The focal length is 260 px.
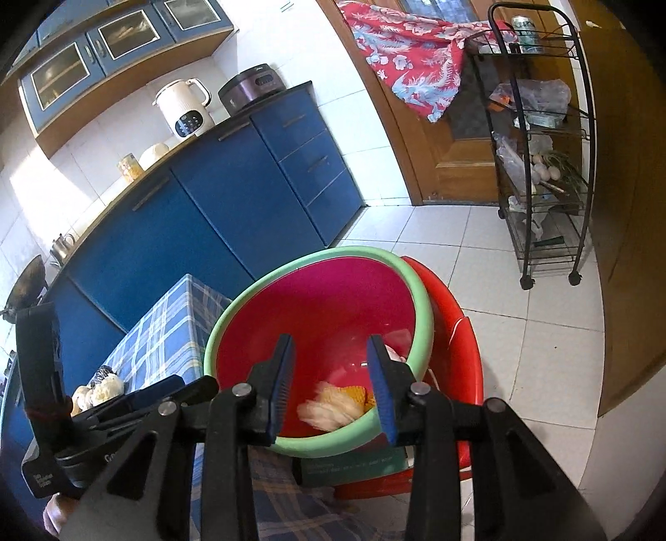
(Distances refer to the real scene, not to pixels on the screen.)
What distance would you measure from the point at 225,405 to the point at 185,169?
85.2cm

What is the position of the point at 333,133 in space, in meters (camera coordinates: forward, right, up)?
(1.161, 0.009, 0.723)

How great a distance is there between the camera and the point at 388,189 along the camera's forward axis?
4.166 feet

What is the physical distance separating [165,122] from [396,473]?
160.5cm

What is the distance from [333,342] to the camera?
1.381 feet

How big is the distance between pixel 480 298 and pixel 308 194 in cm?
82.8

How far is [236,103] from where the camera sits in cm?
97.7

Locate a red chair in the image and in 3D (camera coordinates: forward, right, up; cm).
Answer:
(454,346), at (21.9, 11.8, -6.8)

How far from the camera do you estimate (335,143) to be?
119.4 cm

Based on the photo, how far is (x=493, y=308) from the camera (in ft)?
2.250

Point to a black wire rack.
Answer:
(545,166)

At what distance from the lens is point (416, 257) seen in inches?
39.48

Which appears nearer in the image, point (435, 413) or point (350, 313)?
point (435, 413)

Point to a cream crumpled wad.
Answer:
(329, 410)

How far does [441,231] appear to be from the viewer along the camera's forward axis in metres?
1.039

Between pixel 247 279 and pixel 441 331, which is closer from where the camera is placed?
pixel 441 331

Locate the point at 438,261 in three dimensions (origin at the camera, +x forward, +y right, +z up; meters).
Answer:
(0.935, 0.416, 0.056)

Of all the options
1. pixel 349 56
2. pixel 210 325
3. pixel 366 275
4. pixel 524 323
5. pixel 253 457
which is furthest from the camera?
pixel 349 56

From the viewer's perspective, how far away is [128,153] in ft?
2.766

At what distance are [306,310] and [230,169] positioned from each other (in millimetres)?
692
